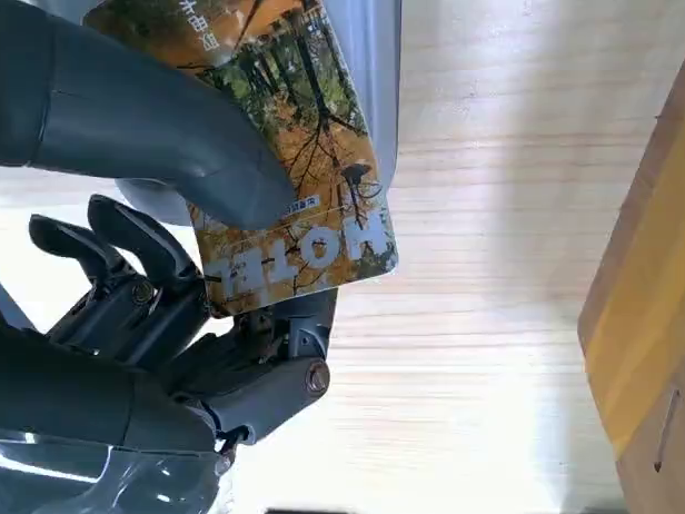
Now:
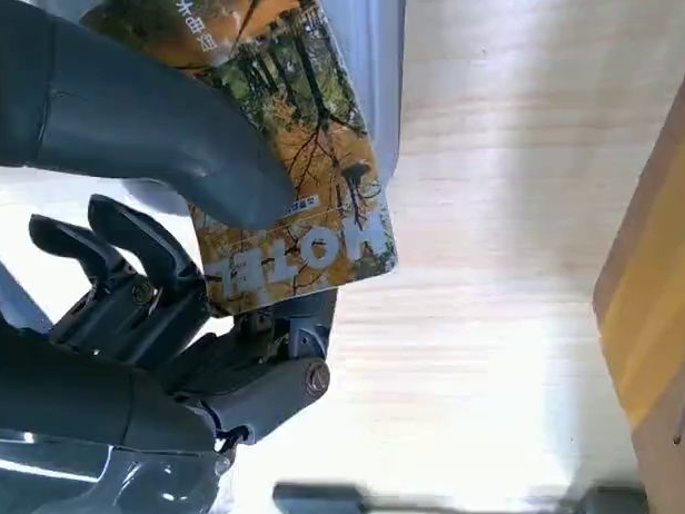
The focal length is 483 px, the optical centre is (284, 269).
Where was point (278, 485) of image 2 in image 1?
[269, 511]
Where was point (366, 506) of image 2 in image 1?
out of view
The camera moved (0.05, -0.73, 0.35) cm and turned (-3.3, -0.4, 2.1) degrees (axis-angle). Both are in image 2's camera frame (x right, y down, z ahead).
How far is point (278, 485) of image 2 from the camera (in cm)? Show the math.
In image 1: (269, 511)
Lens distortion: small
Corrected for the turn = (269, 511) rotated by (3.3, 0.4, -2.1) degrees = (281, 477)
Parallax in y = 477 - 485 = -8 px, too small to triangulate
Depth by eye ≈ 37.9 cm
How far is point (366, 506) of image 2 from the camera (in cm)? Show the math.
In image 1: out of view, so can't triangulate
Depth by eye ≈ 37.3 cm
